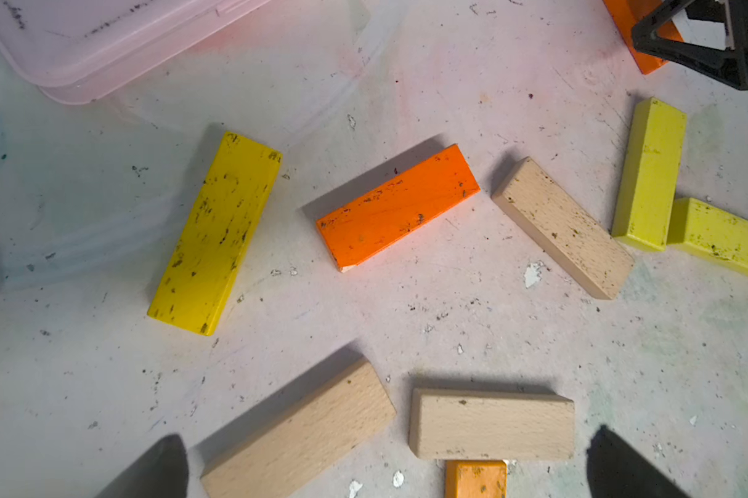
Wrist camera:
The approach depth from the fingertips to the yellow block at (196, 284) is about 9.3cm.
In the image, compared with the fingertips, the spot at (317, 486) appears lower.
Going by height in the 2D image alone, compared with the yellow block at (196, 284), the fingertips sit lower.
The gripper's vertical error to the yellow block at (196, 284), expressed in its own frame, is 3.0cm down.
